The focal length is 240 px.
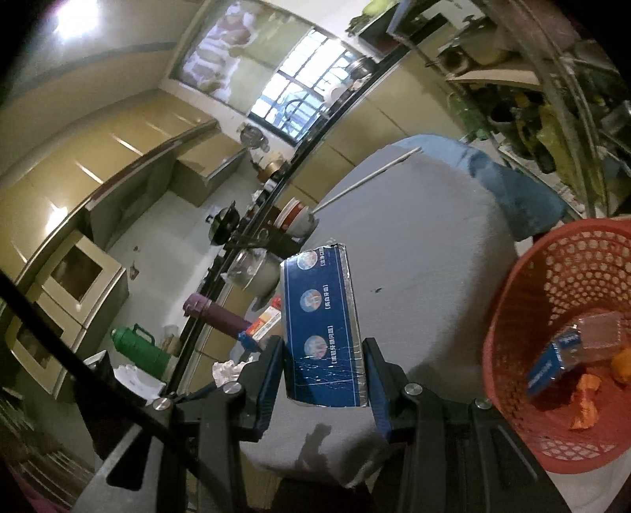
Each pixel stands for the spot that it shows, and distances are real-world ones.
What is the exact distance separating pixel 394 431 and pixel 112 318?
1.519 meters

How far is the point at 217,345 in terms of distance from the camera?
0.862 meters

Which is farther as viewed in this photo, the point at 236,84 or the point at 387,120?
the point at 236,84

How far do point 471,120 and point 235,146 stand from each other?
1.977 metres

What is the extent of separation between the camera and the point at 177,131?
143.7cm

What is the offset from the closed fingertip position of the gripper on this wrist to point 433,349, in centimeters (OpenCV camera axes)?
(10.1, 2.7, 6.5)

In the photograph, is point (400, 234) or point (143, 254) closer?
point (400, 234)

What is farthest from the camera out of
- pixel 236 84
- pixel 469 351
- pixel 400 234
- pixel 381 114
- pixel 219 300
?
pixel 236 84

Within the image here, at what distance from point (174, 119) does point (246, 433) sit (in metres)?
2.339

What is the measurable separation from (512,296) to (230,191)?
2317 mm

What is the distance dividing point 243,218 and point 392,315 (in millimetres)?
1560

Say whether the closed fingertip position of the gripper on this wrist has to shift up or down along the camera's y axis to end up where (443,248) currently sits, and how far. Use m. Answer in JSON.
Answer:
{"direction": "up", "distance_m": 0.070}

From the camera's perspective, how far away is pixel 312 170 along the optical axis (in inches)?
64.26

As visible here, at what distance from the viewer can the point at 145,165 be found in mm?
1055

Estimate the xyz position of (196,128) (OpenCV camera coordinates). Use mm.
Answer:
(-1055, -1294, 1602)

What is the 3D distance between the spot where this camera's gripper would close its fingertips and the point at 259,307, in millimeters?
717

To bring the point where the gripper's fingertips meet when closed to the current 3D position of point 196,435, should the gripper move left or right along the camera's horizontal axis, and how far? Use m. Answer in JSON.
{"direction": "left", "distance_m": 0.042}

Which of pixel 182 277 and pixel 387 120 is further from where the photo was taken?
pixel 182 277

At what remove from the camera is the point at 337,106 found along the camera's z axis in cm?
137.5

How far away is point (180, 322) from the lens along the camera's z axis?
1.303 meters

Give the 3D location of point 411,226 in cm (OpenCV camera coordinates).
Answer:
(13.2, -7.4, 32.3)

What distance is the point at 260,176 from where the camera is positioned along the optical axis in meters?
2.133

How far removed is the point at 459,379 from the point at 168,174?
2020 mm

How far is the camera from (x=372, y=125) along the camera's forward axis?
1.303 meters

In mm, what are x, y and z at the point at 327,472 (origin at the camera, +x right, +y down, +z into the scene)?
(9, 216, 207)

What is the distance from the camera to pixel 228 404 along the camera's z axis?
68mm

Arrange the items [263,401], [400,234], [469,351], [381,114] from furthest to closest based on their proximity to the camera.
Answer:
[381,114] → [400,234] → [469,351] → [263,401]
